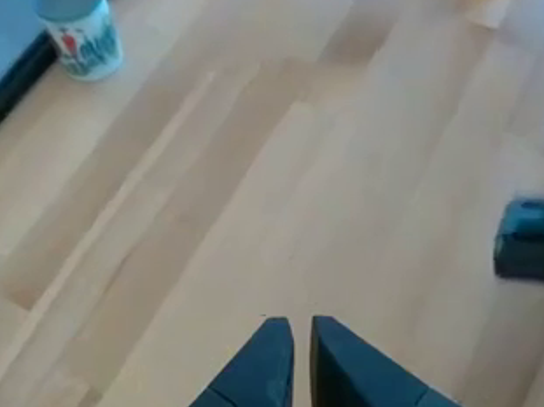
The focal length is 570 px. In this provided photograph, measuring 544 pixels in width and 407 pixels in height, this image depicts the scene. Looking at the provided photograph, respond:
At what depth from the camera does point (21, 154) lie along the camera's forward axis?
52.8 centimetres

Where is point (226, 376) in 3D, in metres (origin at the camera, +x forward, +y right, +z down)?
(0.074, -0.006, 0.023)

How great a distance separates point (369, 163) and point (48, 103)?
31.8cm

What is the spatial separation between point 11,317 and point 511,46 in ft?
1.763

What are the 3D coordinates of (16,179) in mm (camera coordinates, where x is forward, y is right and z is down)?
(516, -238, -23)

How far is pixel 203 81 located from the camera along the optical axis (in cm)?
56.9

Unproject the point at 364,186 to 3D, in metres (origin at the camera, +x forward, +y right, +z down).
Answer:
(0.511, 0.081, -0.015)

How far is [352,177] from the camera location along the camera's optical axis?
1.690 ft

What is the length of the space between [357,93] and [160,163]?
20.2 centimetres

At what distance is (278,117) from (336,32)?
0.401 ft

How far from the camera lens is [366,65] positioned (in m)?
0.577

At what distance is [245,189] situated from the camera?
509 millimetres

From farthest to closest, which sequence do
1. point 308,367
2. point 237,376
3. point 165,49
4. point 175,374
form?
point 165,49, point 175,374, point 308,367, point 237,376

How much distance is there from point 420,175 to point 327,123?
0.324 ft

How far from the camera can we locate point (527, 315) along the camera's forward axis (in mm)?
454

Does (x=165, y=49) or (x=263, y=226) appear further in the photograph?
(x=165, y=49)

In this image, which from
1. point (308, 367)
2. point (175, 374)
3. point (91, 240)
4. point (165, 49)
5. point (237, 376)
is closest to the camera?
point (237, 376)

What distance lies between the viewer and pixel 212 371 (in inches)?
17.05

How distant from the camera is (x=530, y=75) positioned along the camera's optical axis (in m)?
0.570

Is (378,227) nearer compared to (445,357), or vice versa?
(445,357)

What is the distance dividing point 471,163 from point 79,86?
383 mm

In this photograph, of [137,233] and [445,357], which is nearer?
[445,357]

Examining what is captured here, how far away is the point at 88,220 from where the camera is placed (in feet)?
1.624
